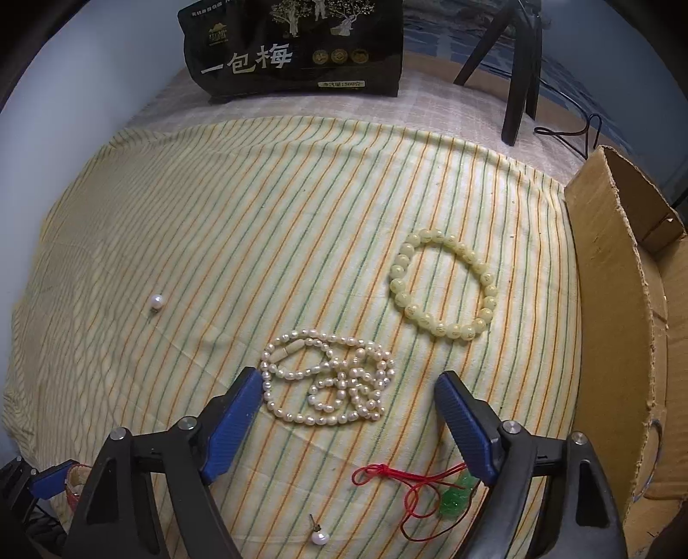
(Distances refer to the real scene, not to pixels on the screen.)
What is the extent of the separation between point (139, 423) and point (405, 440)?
0.494ft

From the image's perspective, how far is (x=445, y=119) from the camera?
0.619 ft

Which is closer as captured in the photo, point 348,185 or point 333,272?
point 333,272

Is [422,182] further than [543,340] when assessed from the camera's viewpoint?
Yes

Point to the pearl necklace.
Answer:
(329, 376)

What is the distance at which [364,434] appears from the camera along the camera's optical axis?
107 millimetres

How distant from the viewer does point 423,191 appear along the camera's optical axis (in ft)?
0.500

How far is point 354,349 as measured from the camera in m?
0.121

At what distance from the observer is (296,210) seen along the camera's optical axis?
15.1 centimetres

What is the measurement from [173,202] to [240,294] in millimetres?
108

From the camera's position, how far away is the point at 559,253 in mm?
133

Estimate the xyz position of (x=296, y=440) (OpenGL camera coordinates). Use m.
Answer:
(-0.022, -0.065, -0.107)

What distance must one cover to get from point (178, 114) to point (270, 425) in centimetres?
36.4

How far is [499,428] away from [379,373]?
0.195 feet

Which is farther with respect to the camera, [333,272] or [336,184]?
[336,184]

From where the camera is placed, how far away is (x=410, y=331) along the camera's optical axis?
12.3 cm

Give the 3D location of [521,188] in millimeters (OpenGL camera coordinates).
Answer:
(130, 81, -152)

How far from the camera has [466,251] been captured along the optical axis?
0.135 m
